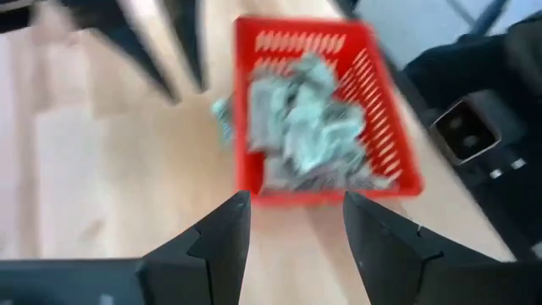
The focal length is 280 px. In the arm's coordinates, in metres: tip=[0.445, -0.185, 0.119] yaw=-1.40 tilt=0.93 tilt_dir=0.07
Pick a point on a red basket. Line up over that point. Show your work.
Red basket: at (273, 41)
Going straight down, the gripper lands at: (270, 257)
Error right in the image ≈ -0.005 m
Error up in the image ≈ 0.161 m
Image right, in the arm's axes = (cos(yaw), sin(yaw)) = (cos(-1.40), sin(-1.40)) = (0.170, -0.985)
Image up, in the arm's axes = (-sin(yaw), cos(yaw)) = (0.985, 0.170)
Move = error right · image right + error up · image up = -0.005 · (0.170, -0.985) + 0.161 · (0.985, 0.170) = (0.158, 0.032) m
Goal = tip + move = (0.445, -0.185) + (0.158, 0.032) = (0.603, -0.153) m
Length of the move = √(0.158² + 0.032²) = 0.161 m
Lined up to begin with (within 0.02 m)? 0.161 ≥ 0.02, so no
